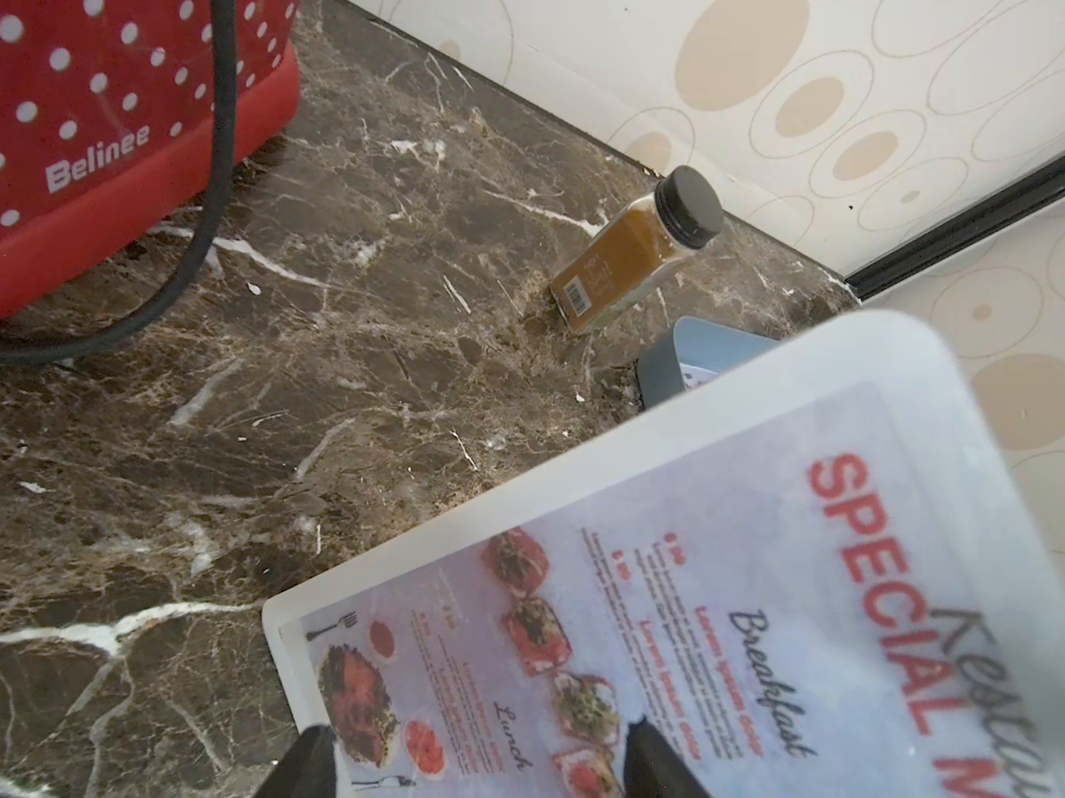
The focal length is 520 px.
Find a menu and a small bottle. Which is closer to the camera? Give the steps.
Menu: at (744, 600), depth ≈ 9.4 cm
Small bottle: at (666, 225), depth ≈ 29.2 cm
Comparison: 9.4 < 29.2
Answer: menu
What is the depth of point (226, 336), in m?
0.24
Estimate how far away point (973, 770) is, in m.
0.09
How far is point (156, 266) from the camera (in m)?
0.23
